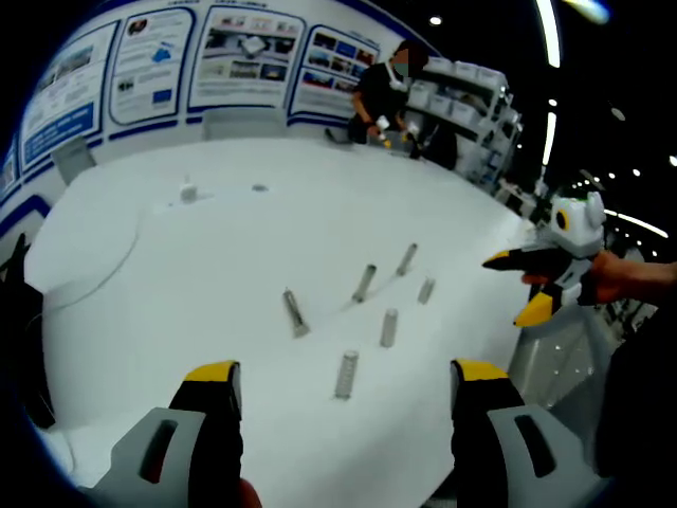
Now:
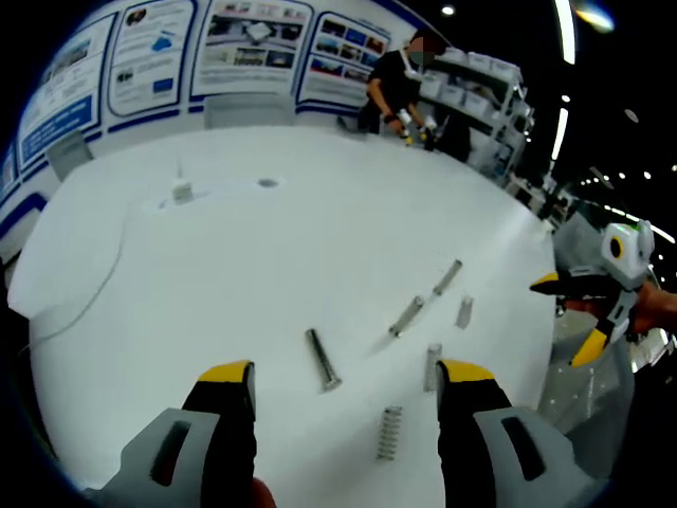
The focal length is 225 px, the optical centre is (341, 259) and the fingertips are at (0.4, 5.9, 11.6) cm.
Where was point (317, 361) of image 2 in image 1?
[292, 316]
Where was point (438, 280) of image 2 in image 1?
[400, 262]
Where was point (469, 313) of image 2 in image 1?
[430, 291]
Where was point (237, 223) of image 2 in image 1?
[235, 220]
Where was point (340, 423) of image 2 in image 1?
[306, 364]
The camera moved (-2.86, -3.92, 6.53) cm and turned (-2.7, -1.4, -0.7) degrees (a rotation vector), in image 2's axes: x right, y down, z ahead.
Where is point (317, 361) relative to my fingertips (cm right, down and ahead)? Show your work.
Match in image 1: (292, 316)
Lens distortion: too large to triangulate
Depth ≈ 18.4 cm
Right of the camera ≈ -2.1 cm
Down from the camera ≈ 9.1 cm
From the fingertips = (right, down, depth) - fingertips = (-2.1, 9.1, 18.4) - (0.4, 5.9, 11.6) = (-2.5, 3.2, 6.8) cm
If I closed now, would that point be between the fingertips? no
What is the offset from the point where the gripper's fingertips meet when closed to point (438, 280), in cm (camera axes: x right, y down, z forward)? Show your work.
Match in image 1: (400, 262)
Lens distortion: too large to triangulate
Depth ≈ 31.8 cm
Right of the camera ≈ 14.6 cm
Down from the camera ≈ 3.3 cm
From the fingertips = (right, down, depth) - fingertips = (14.6, 3.3, 31.8) - (0.4, 5.9, 11.6) = (14.2, -2.6, 20.2) cm
If I closed now, would that point be between the fingertips? no
